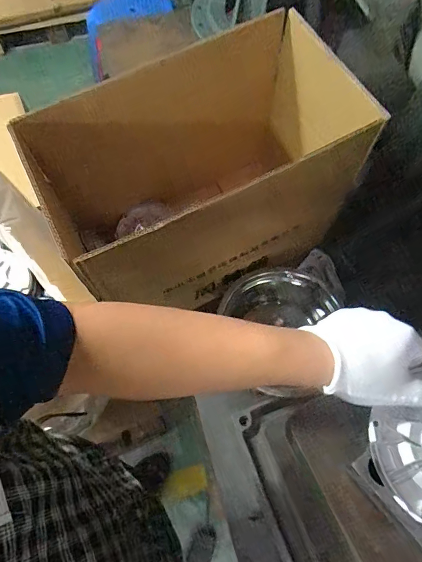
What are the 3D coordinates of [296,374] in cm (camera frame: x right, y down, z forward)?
(7.1, 7.7, 31.3)

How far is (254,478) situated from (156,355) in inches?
15.62

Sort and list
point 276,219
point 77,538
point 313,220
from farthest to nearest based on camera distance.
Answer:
point 313,220, point 276,219, point 77,538

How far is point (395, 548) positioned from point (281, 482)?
27.7 centimetres

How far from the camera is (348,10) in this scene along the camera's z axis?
1201 mm

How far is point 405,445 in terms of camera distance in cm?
32.6

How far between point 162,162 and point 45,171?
0.230m

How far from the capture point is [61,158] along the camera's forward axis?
64.8 cm

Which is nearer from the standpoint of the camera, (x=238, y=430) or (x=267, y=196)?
(x=267, y=196)

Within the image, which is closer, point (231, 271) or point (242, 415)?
point (242, 415)

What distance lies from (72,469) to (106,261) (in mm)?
237

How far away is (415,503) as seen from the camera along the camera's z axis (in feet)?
1.006

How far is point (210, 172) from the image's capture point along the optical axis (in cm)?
84.6

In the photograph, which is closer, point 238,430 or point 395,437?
point 395,437

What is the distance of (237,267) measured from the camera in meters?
0.683

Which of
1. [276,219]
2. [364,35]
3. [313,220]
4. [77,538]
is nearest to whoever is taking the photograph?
[77,538]

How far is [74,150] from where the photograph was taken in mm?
649

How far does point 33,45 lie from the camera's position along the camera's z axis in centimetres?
203.3

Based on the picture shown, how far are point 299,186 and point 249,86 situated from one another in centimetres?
26.5

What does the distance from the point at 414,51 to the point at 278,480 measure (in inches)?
50.79

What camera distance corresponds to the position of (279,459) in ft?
1.906

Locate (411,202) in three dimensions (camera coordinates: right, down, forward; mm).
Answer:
(347, -135, 687)

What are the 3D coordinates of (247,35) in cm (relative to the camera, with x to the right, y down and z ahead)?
(5.4, -36.6, 60.4)
